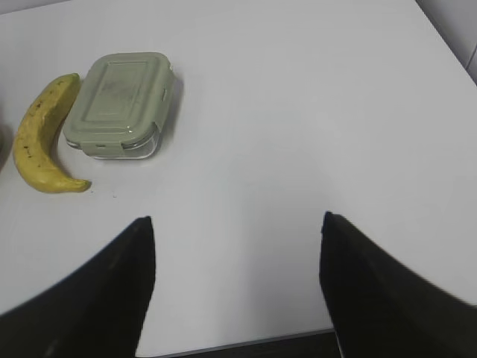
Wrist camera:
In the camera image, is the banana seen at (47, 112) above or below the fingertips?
Above
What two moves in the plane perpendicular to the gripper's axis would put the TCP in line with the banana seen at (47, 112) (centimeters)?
22.8 centimeters to the left; 5.6 centimeters down
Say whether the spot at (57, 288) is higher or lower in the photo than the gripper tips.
Lower
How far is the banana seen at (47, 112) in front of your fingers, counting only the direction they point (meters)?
Around 0.350 meters
